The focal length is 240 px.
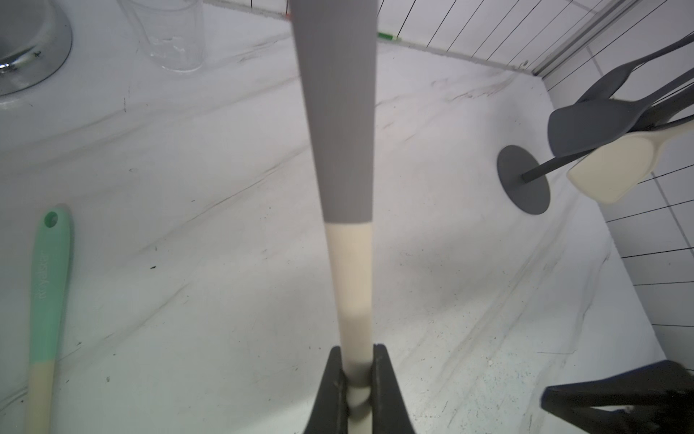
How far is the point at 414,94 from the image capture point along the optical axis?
428 mm

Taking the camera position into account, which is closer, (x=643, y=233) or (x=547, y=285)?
(x=547, y=285)

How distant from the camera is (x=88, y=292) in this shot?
7.76 inches

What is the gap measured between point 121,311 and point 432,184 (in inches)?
15.07

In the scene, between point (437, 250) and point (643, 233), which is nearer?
point (437, 250)

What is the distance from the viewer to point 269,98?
12.32 inches

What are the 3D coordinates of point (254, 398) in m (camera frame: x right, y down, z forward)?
(-0.096, 0.153, 0.221)

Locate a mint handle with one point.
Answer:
[49,271]

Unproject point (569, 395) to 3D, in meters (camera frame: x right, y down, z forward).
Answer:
(0.136, 0.108, 0.157)

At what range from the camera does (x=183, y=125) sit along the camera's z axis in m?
0.26

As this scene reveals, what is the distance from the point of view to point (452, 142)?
43.2 centimetres

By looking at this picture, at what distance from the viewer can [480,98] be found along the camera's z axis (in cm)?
50.9

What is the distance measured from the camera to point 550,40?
0.60m

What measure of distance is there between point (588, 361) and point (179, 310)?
60.0cm

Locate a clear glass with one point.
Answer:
(168, 33)

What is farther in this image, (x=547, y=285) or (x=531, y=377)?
(x=547, y=285)

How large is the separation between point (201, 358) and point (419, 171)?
34.3 cm

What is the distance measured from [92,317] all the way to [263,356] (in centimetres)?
13.8

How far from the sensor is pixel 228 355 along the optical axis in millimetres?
222
